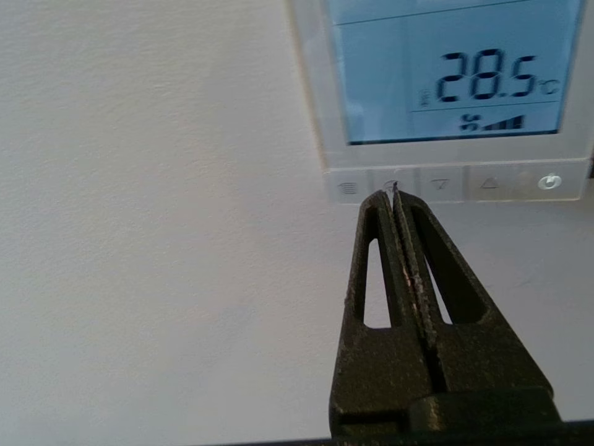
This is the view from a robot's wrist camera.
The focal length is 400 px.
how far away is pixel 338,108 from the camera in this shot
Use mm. Approx. 127 mm
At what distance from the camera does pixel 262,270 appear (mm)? Approx. 201 mm
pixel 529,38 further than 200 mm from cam No
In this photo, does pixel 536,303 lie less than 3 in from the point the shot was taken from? No
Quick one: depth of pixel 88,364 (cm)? Approx. 28.4 cm
